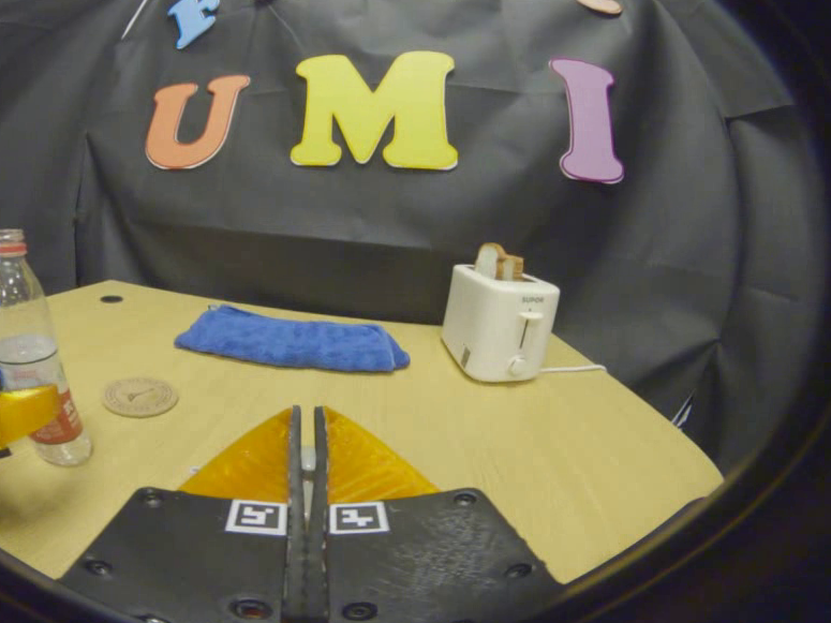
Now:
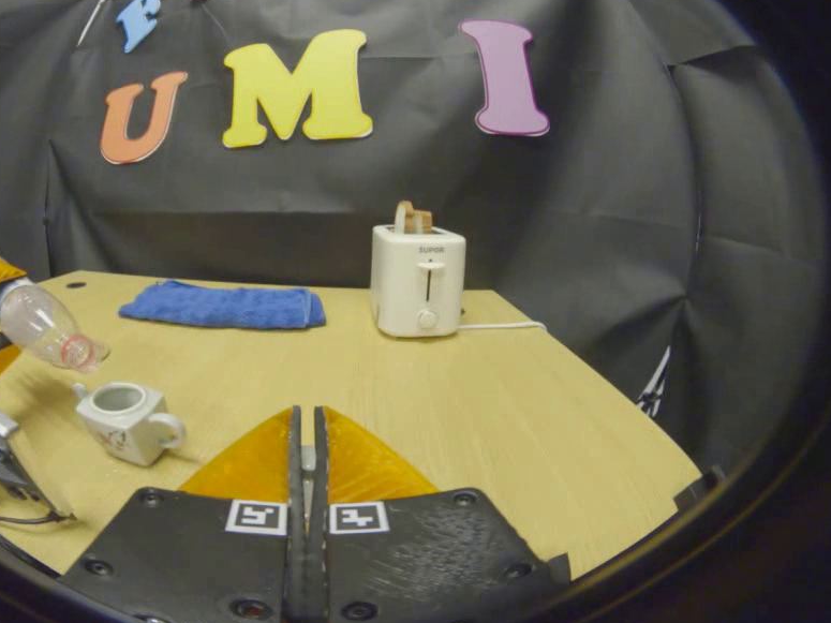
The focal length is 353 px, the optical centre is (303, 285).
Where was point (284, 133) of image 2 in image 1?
[362, 156]
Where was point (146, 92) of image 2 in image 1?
[201, 94]
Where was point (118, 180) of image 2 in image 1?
[164, 186]
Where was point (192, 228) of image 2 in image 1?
[248, 247]
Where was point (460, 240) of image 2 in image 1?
[555, 291]
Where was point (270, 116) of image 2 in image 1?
[347, 136]
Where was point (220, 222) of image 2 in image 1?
[281, 243]
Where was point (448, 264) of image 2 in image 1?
[545, 314]
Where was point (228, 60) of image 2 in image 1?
[301, 69]
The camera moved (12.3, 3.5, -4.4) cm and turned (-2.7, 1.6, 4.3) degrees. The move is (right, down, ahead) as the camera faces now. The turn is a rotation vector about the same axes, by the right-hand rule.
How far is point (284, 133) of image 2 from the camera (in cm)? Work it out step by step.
Match in image 1: (362, 156)
Lens distortion: too large to triangulate
Estimated depth ≈ 73.5 cm
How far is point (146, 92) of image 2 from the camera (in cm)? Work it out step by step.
Match in image 1: (201, 94)
Lens distortion: too large to triangulate
Estimated depth ≈ 86.9 cm
